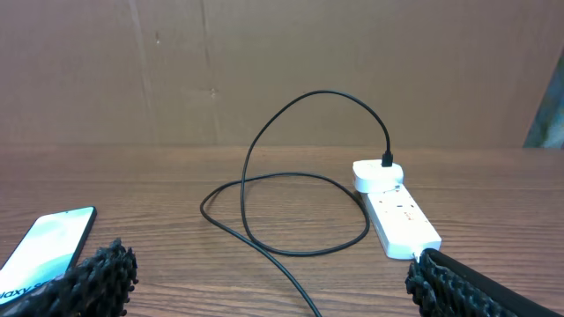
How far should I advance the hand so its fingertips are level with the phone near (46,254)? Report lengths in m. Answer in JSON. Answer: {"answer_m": 0.188}
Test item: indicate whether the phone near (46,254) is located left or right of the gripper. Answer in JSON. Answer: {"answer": "left"}
